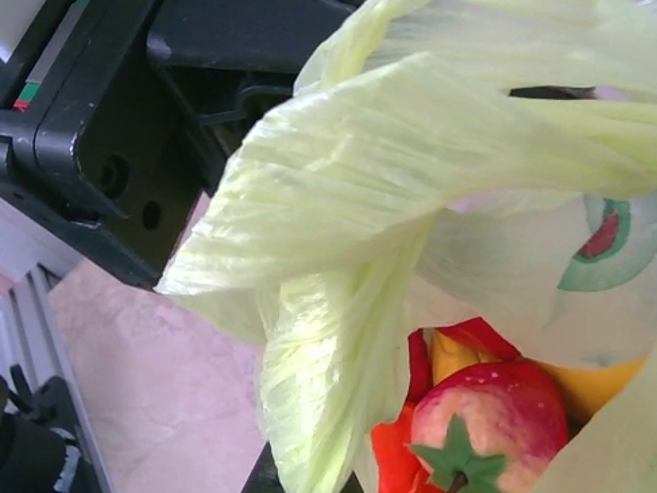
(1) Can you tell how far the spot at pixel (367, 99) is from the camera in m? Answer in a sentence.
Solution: From the look of it, the spot at pixel (367, 99) is 0.079 m from the camera.
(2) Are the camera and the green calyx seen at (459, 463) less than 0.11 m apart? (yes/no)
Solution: no
